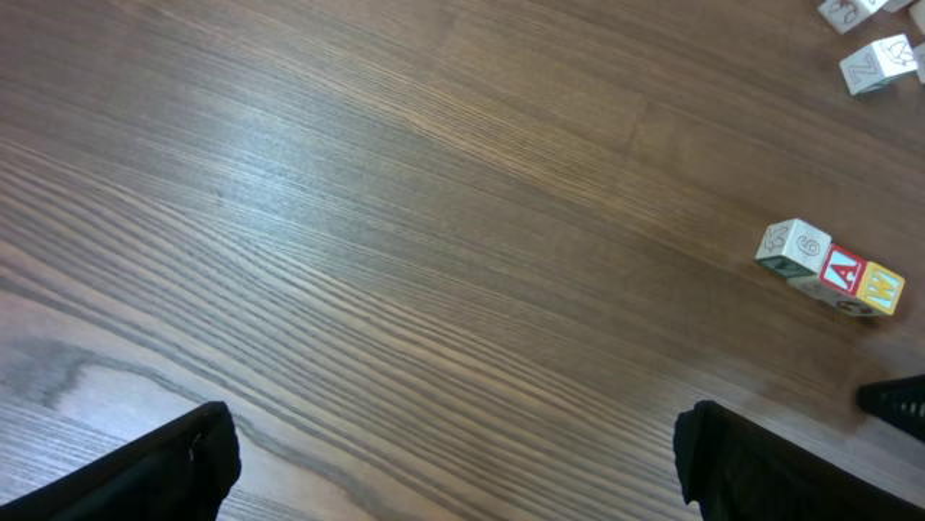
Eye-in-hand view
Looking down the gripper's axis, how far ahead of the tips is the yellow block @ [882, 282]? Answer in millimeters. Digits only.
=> 218
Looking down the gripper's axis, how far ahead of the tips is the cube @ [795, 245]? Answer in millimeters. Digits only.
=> 229
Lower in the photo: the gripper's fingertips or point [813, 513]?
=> point [813, 513]
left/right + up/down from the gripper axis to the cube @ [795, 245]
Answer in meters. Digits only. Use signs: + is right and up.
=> [+0.234, -0.061]
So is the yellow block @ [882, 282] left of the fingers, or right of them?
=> right
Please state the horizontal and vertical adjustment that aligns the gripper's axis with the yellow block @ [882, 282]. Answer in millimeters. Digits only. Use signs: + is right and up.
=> [+296, -86]
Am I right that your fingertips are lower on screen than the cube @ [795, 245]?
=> yes
